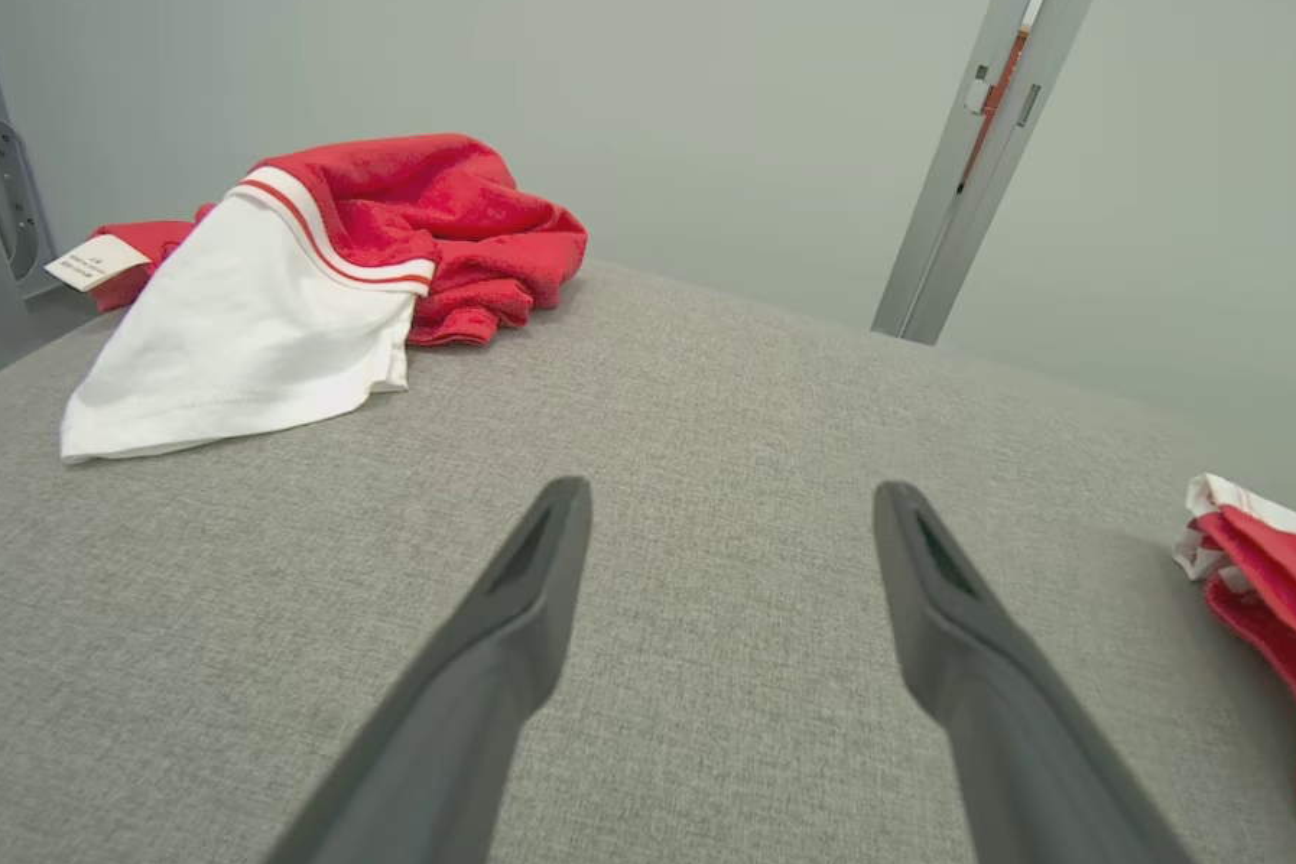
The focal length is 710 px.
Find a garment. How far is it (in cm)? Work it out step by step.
Pixel: (379, 247)
Edge pixels: (115, 334), (575, 219)
Apparent size = √((575 - 115)² + (334 - 219)²) = 474 px
Actual size ≈ 21.6 cm
Distance from the camera = focal length × actual size / apparent size = 710 × 21.6 / 474 = 32.4 cm
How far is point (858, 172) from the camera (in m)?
0.672
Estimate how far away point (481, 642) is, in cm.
7.6
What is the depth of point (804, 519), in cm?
26.5
